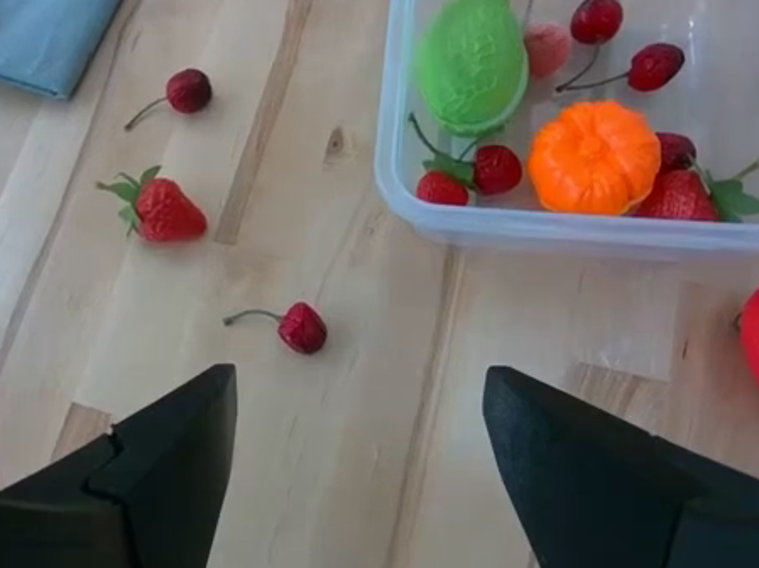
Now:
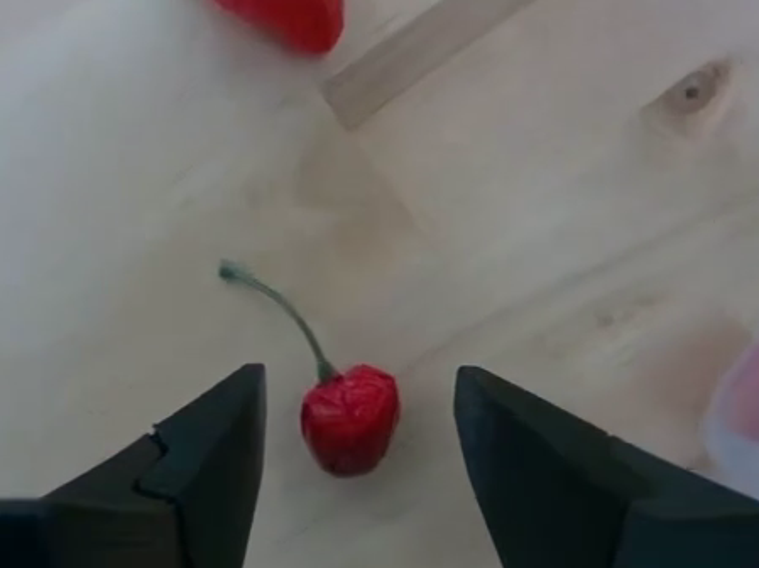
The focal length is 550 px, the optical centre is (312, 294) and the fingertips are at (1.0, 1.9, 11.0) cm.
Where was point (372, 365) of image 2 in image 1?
[297, 303]
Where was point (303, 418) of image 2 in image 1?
[282, 338]
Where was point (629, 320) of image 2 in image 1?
[378, 225]
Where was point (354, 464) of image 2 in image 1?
[313, 342]
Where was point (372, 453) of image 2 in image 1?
[319, 334]
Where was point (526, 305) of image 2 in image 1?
[339, 248]
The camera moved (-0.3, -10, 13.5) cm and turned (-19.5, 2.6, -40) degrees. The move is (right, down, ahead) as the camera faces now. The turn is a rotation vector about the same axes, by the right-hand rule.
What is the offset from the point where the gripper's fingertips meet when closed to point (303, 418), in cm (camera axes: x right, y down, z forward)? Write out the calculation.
Same point in image 1: (282, 338)
Lens distortion: small
Without the rotation = (282, 338) rotated by (19.5, -2.6, 40) degrees = (300, 123)
Parallax in y = 123 - 418 = -295 px
Pixels from centre = 123 - 294 = -171 px
Depth = (focal length * move down - pixels from centre * move ahead) / parallax = (550 * (-10) - (-171) * 13.5) / (-295) = (-5500 - (-2308.5)) / (-295) = -3191.5 / (-295) = 10.8 cm
Right of the camera = (x - centre x) * depth / focal length = (303 - 312) * 10.8 / 550 = -0.2 cm
Down from the camera = (y - centre y) * depth / focal length = (418 - 294) * 10.8 / 550 = 2.4 cm
From the fingertips = (right, down, depth) - fingertips = (-0.2, 2.4, 10.8) - (1.0, 1.9, 11.0) = (-1.2, 0.5, -0.2) cm
Is that point where the fingertips would close? yes
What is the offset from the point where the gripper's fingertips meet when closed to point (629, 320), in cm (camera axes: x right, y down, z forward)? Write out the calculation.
Same point in image 1: (378, 225)
Lens distortion: small
Without the rotation = (378, 225) rotated by (19.5, -2.6, 40) degrees = (457, 94)
Parallax in y = 94 - 320 = -226 px
Pixels from centre = 94 - 294 = -200 px
Depth = (focal length * move down - pixels from centre * move ahead) / parallax = (550 * (-10) - (-200) * 13.5) / (-226) = (-5500 - (-2700)) / (-226) = -2800 / (-226) = 12.4 cm
Right of the camera = (x - centre x) * depth / focal length = (629 - 312) * 12.4 / 550 = 7.1 cm
Down from the camera = (y - centre y) * depth / focal length = (320 - 294) * 12.4 / 550 = 0.6 cm
From the fingertips = (right, down, depth) - fingertips = (7.1, 0.6, 12.4) - (1.0, 1.9, 11.0) = (6.1, -1.3, 1.4) cm
Is that point where the fingertips would close? no
